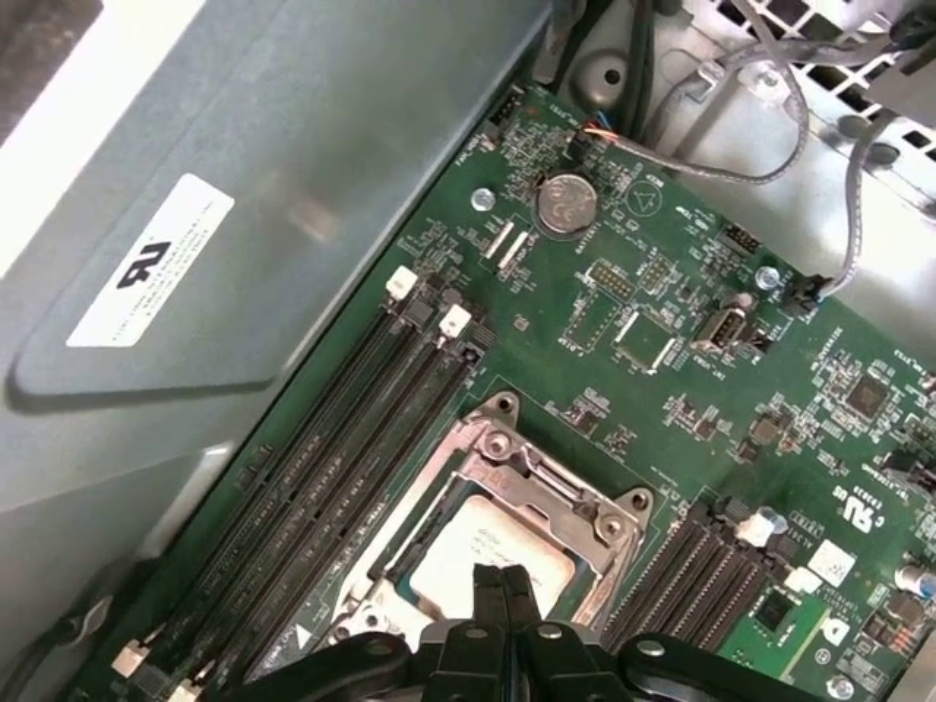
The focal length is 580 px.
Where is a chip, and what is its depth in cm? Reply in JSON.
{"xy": [866, 398], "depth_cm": 19.6}
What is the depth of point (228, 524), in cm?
19.2
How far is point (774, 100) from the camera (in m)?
0.212
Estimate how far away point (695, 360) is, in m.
0.197
